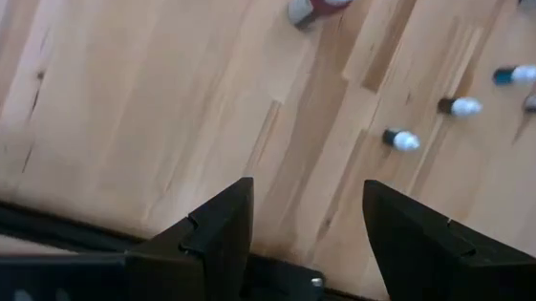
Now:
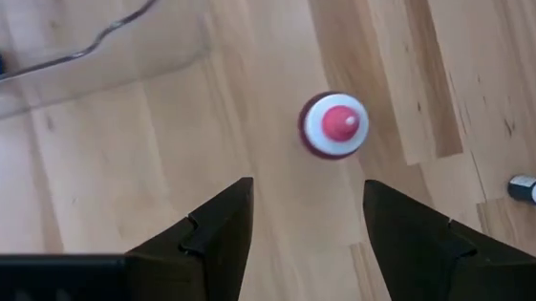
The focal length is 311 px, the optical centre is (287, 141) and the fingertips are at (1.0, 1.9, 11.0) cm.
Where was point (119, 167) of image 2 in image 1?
out of view
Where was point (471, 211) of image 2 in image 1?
[356, 132]
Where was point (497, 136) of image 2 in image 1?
[399, 99]
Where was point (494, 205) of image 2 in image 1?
[370, 139]
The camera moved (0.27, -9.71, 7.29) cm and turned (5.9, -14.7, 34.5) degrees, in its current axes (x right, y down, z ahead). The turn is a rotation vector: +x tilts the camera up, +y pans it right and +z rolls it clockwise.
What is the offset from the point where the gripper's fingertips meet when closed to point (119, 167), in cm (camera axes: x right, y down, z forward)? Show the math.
In image 1: out of view, so can't triangulate
Depth ≈ 23.3 cm
Right of the camera = (x − centre x) × depth ÷ focal length = (119 − 287) × 23.3 ÷ 311 = -12.6 cm
Down from the camera = (y − centre y) × depth ÷ focal length = (167 − 141) × 23.3 ÷ 311 = 1.9 cm
From the fingertips = (right, down, depth) − fingertips = (-12.6, 1.9, 23.3) − (1.0, 1.9, 11.0) = (-13.6, 0.0, 12.3) cm
Between the fingers? no
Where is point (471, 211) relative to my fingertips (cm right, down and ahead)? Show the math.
In image 1: (356, 132)
Lens distortion: small
Without the rotation = (356, 132) rotated by (-5.9, 14.7, -34.5) degrees = (432, 97)
Parallax in y = 97 − 211 = -114 px
Pixels from centre = 97 − 141 = -44 px
Depth = (focal length × move down − pixels from centre × move ahead) ÷ parallax = (311 × (-9.71) − (-44) × 7.29) ÷ (-114) = (-3019.81 − (-320.76)) ÷ (-114) = -2699.05 ÷ (-114) = 23.7 cm
Right of the camera ≈ 14.2 cm
Down from the camera ≈ 5.5 cm
From the fingertips = (right, down, depth) − fingertips = (14.2, 5.5, 23.7) − (1.0, 1.9, 11.0) = (13.2, 3.6, 12.7) cm
Between the fingers? no
